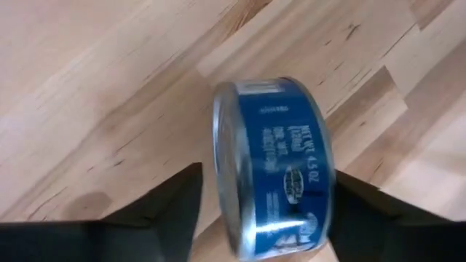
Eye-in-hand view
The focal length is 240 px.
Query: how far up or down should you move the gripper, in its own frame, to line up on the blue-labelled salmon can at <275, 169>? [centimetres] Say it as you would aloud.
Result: Up two centimetres
